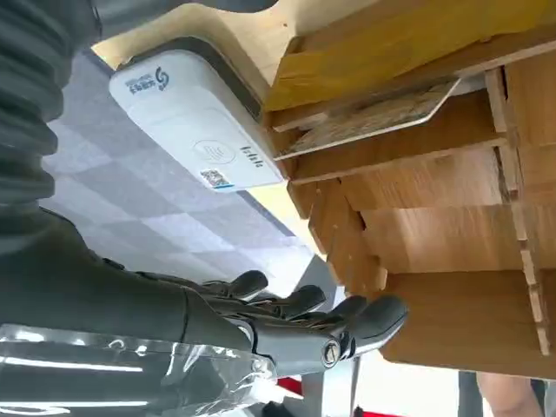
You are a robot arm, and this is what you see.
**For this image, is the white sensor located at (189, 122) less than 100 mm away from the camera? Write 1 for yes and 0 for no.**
0

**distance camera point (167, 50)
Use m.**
0.221 m

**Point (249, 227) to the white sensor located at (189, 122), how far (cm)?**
204.7 cm

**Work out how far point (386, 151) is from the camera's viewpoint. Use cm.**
16.4 cm

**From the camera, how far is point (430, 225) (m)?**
0.222 m

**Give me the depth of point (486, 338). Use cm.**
20.4 cm

